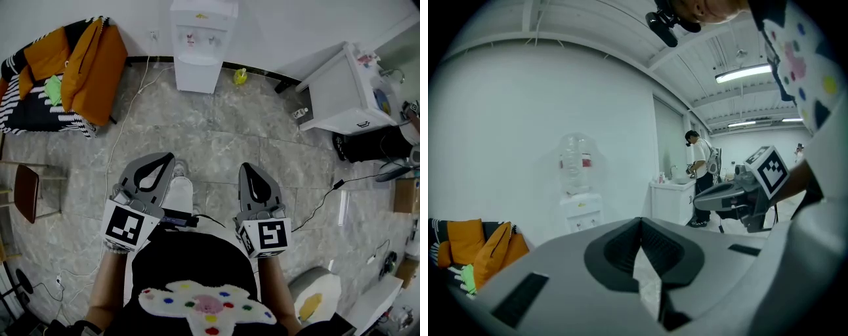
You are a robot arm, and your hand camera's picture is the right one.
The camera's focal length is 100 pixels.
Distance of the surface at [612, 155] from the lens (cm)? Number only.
108.9

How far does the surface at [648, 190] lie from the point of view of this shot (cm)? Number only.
141.8

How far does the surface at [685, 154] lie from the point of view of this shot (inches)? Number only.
108.1

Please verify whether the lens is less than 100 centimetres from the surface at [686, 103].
No.

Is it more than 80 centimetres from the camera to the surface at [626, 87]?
Yes.

